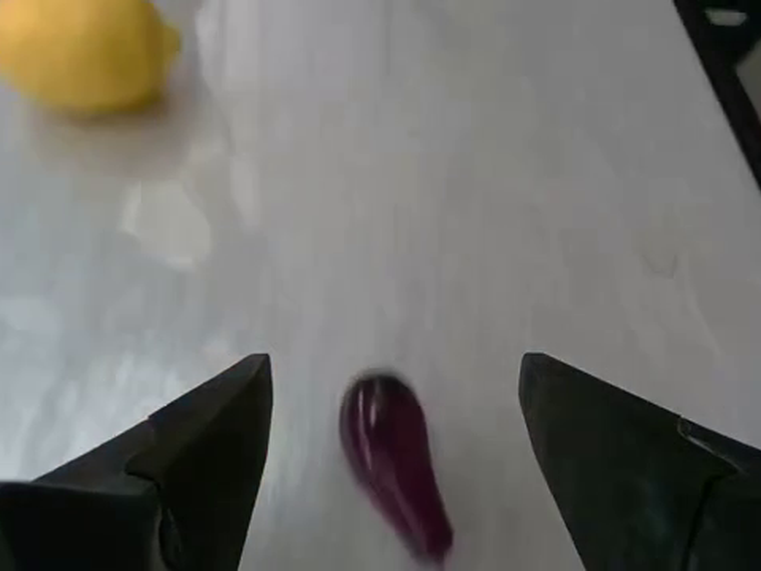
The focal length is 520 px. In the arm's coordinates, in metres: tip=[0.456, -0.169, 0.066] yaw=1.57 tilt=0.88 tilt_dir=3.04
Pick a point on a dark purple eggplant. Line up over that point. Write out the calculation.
Dark purple eggplant: at (395, 467)
Where the gripper would land: (366, 434)
Gap right in the image: about 0.009 m
Gap up in the image: about -0.008 m
Image right, in the arm's axes = (cos(yaw), sin(yaw)) = (cos(1.57), sin(1.57)) = (0.001, 1.000)
Image up, in the arm's axes = (-sin(yaw), cos(yaw)) = (-1.000, 0.001)
Move = gap right * image right + gap up * image up = 0.009 * (0.001, 1.000) + (-0.008) * (-1.000, 0.001) = (0.008, 0.009) m
New position = tip + move = (0.456, -0.169) + (0.008, 0.009) = (0.464, -0.160) m
Distance to move = sqrt(0.008^2 + 0.009^2) = 0.012 m
Already lined up (within 0.02 m)? 0.012 < 0.02, so yes
